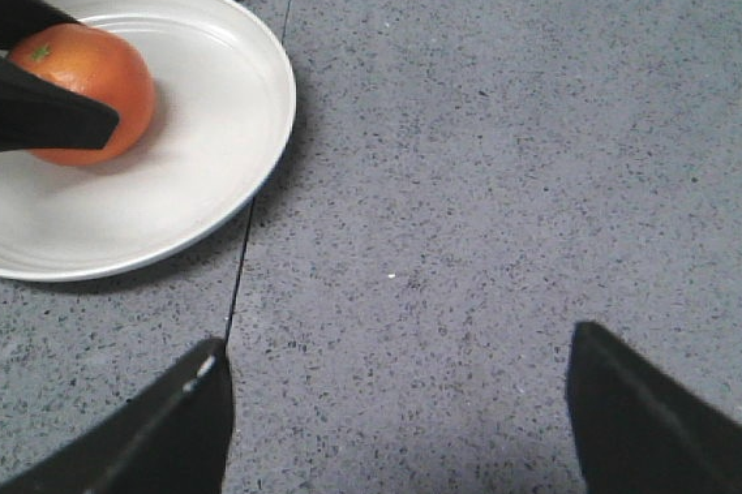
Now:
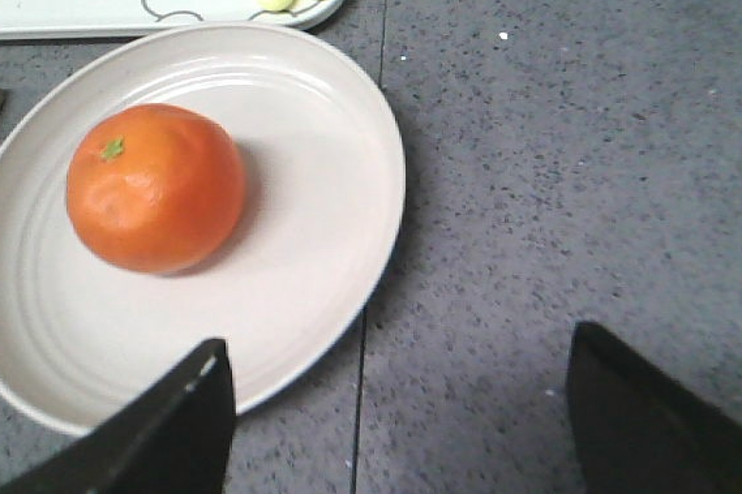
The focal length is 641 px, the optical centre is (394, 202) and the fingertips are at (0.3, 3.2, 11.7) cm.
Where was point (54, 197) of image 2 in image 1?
out of view
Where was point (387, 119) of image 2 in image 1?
[286, 70]
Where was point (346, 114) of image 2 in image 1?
[250, 64]
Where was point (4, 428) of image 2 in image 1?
out of view
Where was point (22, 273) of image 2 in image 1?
out of view
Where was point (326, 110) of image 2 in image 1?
[233, 60]
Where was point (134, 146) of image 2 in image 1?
[61, 51]
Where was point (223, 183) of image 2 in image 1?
[137, 93]
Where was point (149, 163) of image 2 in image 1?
[73, 64]
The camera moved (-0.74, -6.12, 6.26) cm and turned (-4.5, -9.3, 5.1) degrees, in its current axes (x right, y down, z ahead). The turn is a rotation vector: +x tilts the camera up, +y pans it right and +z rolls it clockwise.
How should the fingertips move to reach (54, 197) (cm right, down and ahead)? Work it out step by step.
Match in image 1: out of view, so can't triangulate
Depth ~ 31.8 cm
Right of the camera ~ -16.7 cm
Down from the camera ~ -0.3 cm
From the fingertips = (right, down, depth) - fingertips = (-16.7, -0.3, 31.8) - (0.3, 3.2, 11.7) = (-17.0, -3.5, 20.1) cm
Between the fingers? no
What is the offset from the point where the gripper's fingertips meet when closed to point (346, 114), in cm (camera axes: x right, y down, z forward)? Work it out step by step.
Match in image 1: (250, 64)
Lens distortion: small
Corrected for the turn = (250, 64) rotated by (4.5, 9.3, -5.1) degrees = (341, 23)
Disparity in y = 23 - 114 = -91 px
Pixels from centre = 23 - 202 = -179 px
Depth = (focal length * move down - pixels from centre * move ahead) / disparity = (641 * (-6.12) - (-179) * 6.26) / (-91) = (-3922.92 - (-1120.54)) / (-91) = -2802.38 / (-91) = 30.8 cm
Right of the camera = (x - centre x) * depth / focal length = (346 - 394) * 30.8 / 641 = -2.3 cm
Down from the camera = (y - centre y) * depth / focal length = (114 - 202) * 30.8 / 641 = -4.2 cm
From the fingertips = (right, down, depth) - fingertips = (-2.3, -4.2, 30.8) - (0.3, 3.2, 11.7) = (-2.6, -7.4, 19.1) cm
Between the fingers? no
